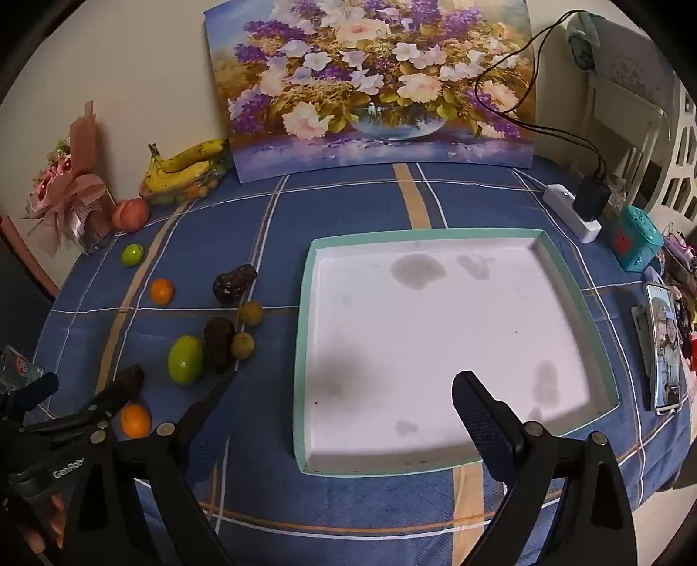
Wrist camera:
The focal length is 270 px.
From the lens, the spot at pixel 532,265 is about 0.267 m away.
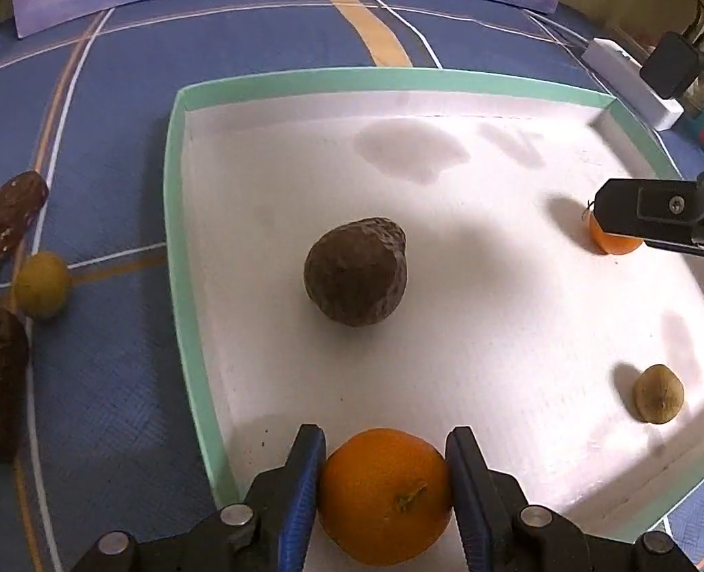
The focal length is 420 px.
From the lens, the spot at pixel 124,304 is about 0.143 m away.
